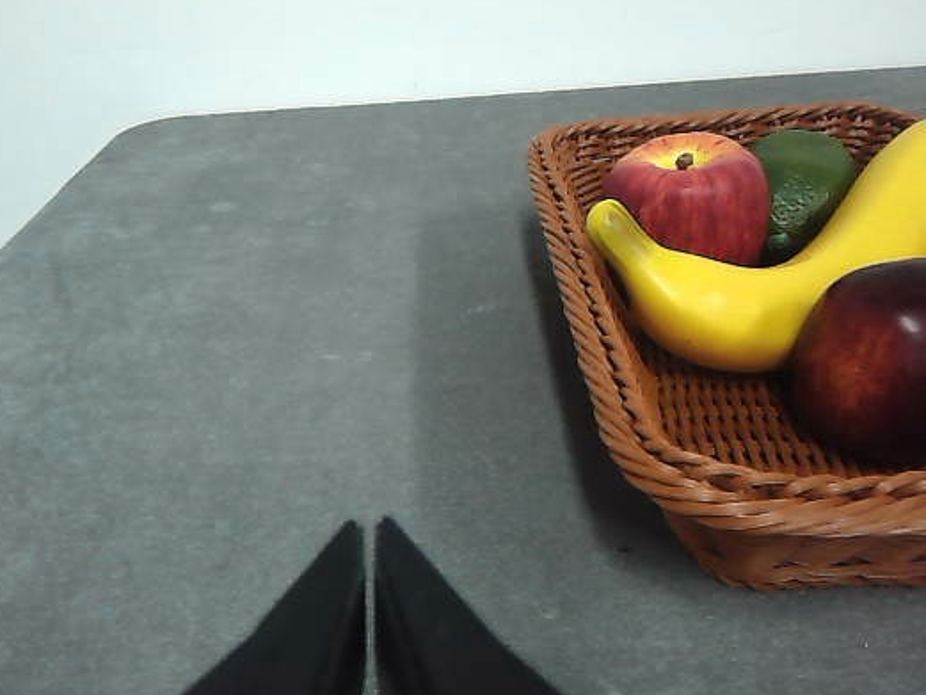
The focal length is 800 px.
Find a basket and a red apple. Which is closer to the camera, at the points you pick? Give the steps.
Basket: at (774, 509), depth ≈ 19.6 cm
Red apple: at (695, 189), depth ≈ 32.4 cm
Comparison: 19.6 < 32.4
Closer to the camera: basket
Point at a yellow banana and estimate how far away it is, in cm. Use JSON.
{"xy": [718, 313], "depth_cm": 29.2}
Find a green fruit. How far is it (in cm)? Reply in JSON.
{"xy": [809, 169], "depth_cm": 36.4}
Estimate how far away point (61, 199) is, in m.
0.585
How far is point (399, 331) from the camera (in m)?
0.389
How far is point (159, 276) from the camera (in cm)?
46.0
